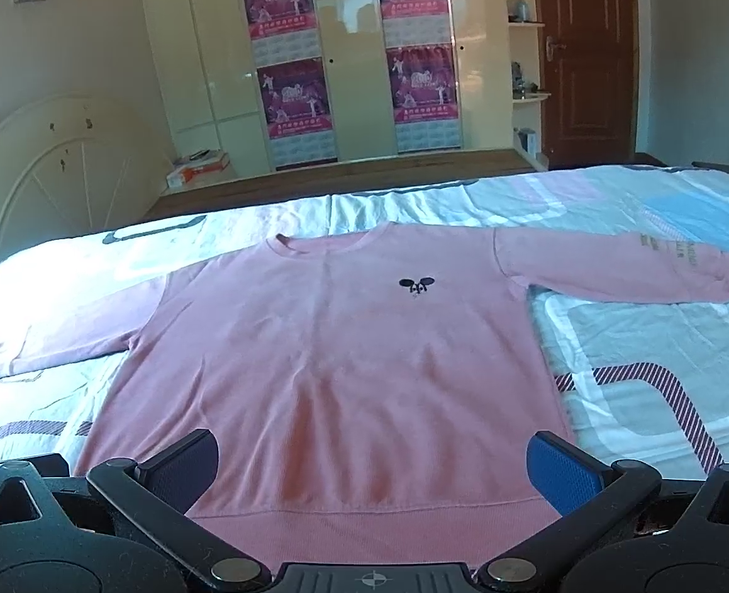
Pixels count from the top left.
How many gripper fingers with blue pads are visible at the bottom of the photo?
Two
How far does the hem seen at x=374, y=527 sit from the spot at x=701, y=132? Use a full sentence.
The distance of the spot at x=701, y=132 from the hem seen at x=374, y=527 is about 341 cm.
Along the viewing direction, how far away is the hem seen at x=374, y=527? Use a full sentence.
Along the camera's viewing axis, the hem seen at x=374, y=527 is 31 cm out.
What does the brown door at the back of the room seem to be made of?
Wood
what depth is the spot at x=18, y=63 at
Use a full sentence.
In this image, the depth of the spot at x=18, y=63 is roughly 124 cm.
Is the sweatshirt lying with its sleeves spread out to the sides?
Yes, both sleeves are stretched out to the sides.
